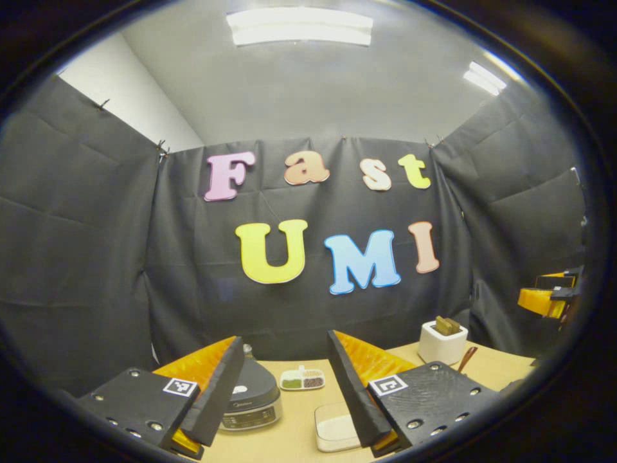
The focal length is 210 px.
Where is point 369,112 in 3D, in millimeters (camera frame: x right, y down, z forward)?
(908, -1859, 2308)

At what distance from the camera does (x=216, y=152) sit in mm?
1125

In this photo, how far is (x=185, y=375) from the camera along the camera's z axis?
6.9 cm

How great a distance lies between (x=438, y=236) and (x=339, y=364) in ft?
4.028

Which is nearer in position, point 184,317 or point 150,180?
point 184,317

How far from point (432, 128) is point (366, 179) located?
2614mm

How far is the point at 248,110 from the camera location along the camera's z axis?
7.408ft

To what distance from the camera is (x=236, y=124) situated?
2508 millimetres

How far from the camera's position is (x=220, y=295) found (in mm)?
861

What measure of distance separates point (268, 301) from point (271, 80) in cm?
255.6

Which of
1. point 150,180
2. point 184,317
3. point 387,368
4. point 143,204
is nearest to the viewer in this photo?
point 387,368

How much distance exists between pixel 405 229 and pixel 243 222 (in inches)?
34.22

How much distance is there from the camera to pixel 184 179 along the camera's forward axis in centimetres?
103.9

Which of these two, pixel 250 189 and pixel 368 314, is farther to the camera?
pixel 250 189

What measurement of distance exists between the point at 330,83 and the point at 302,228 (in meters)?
2.212

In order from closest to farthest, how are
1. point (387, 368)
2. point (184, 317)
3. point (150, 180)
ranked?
point (387, 368) → point (184, 317) → point (150, 180)

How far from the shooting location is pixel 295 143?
3.922 ft

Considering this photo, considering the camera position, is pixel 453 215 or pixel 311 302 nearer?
pixel 311 302

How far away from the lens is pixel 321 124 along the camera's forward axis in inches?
103.61

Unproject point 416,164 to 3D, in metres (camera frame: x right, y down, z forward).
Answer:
(0.764, -0.519, 1.224)

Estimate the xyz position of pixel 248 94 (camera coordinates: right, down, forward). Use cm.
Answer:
(-68.6, -196.6, 195.8)

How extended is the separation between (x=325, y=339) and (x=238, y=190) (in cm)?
98.7

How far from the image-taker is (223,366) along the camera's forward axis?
91 millimetres
